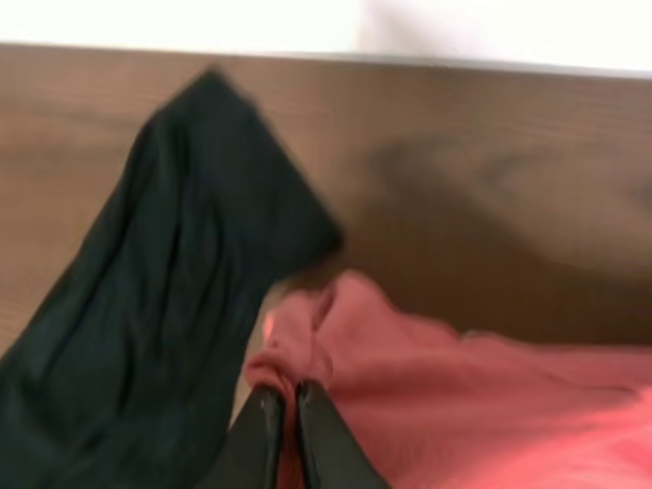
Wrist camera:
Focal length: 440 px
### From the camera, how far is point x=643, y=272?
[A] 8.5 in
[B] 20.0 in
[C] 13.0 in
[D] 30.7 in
C

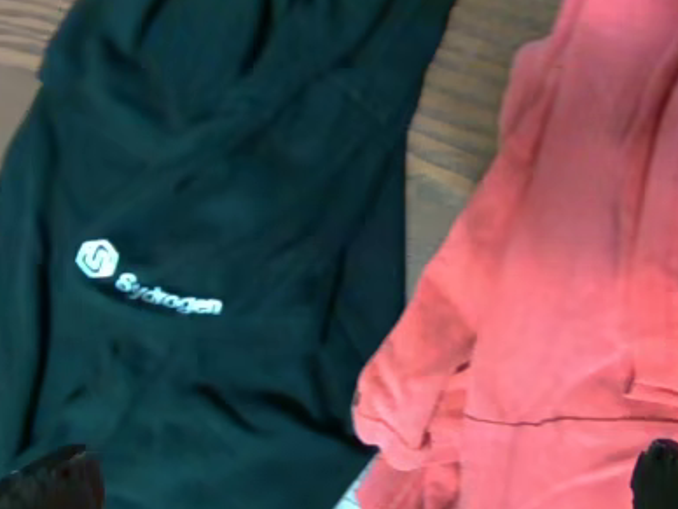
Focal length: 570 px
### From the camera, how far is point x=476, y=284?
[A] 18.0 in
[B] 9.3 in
B

